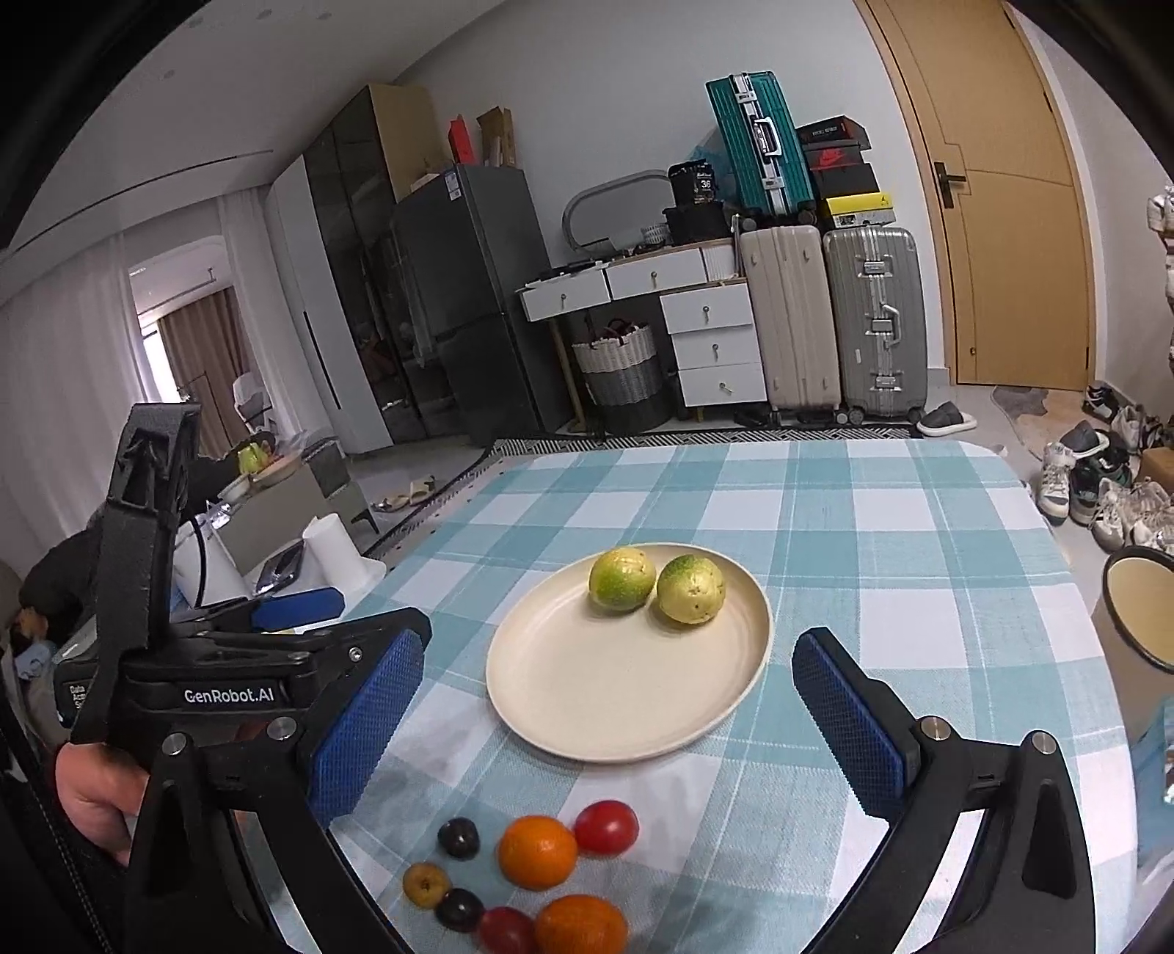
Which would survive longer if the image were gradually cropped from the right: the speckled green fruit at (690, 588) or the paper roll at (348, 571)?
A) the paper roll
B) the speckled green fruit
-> A
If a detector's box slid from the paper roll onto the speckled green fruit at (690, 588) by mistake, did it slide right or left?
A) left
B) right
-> B
